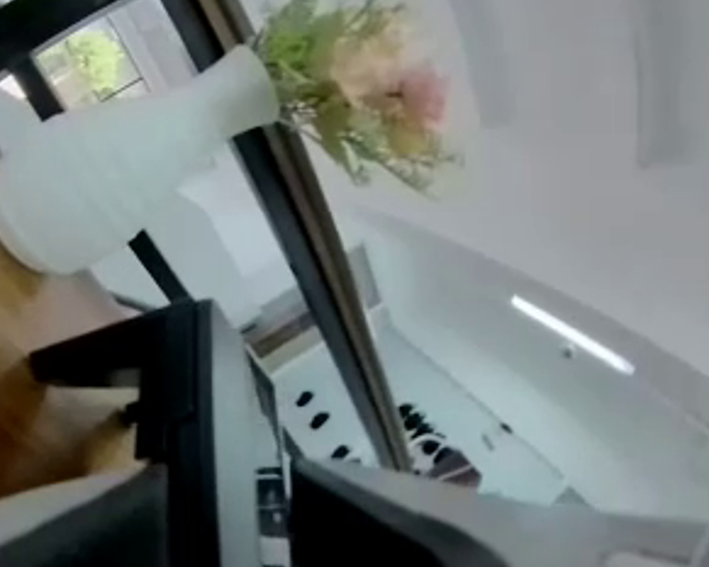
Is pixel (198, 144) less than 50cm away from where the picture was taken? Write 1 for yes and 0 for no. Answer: 1
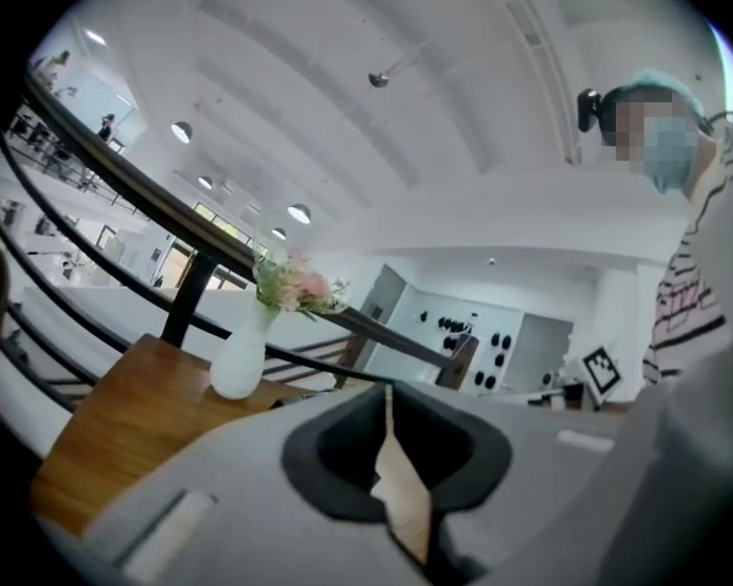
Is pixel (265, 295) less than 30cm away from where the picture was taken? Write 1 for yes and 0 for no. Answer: 0
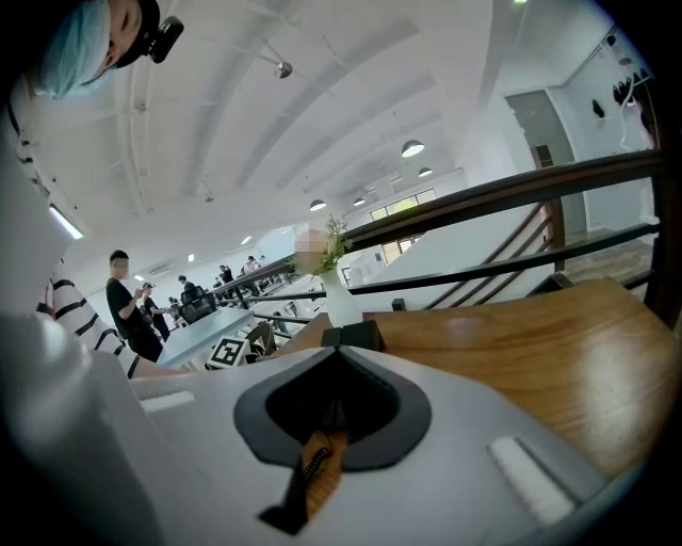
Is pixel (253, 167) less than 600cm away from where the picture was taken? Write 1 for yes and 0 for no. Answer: 1
